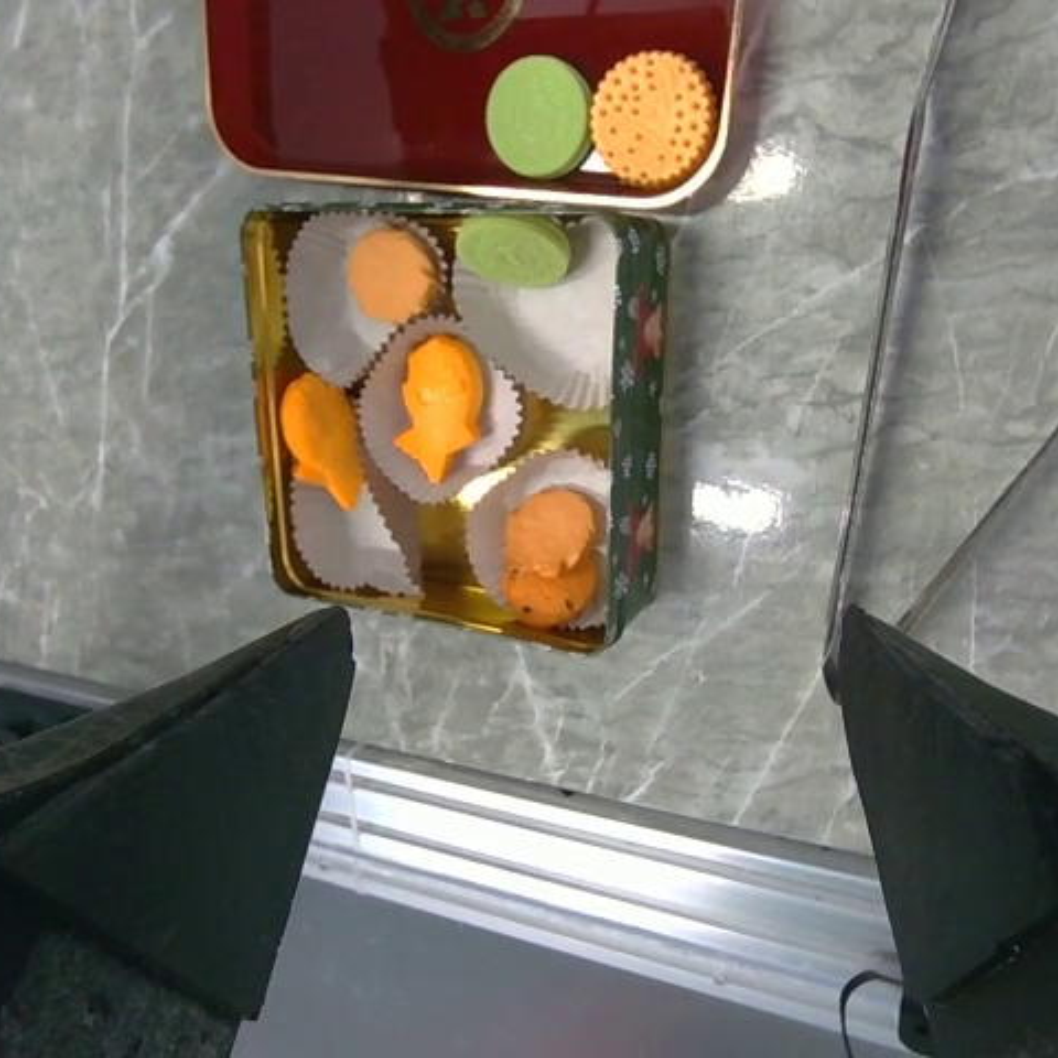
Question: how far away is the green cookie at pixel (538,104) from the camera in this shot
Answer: 13.2 inches

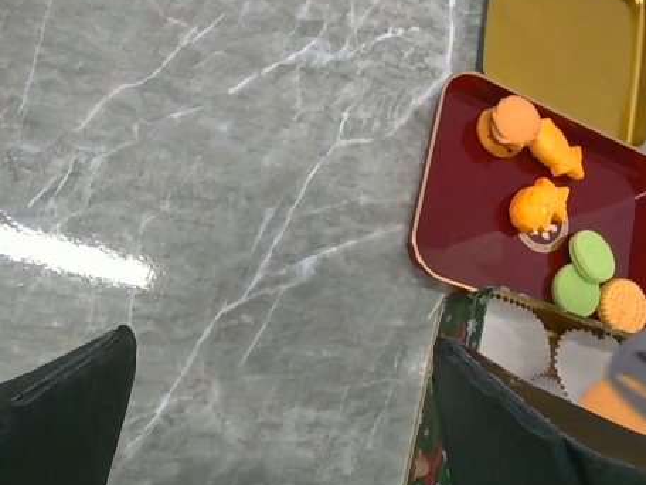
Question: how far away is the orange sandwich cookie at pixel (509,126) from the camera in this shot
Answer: 16.6 inches

